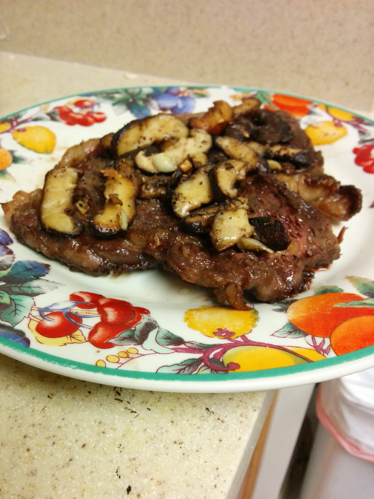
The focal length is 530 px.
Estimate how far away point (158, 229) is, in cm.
32.3
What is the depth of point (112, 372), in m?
0.25
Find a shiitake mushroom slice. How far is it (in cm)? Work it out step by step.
Location: (175, 153)
Endpoints: (140, 168), (211, 137)
Apparent size = √((211 - 140)² + (168 - 137)²) = 77 px
Physical size ≈ 5.2 cm
Distance from the camera = focal length · physical size / apparent size = 530 · 5.2 / 77 = 35.8 cm
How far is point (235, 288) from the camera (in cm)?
29.6
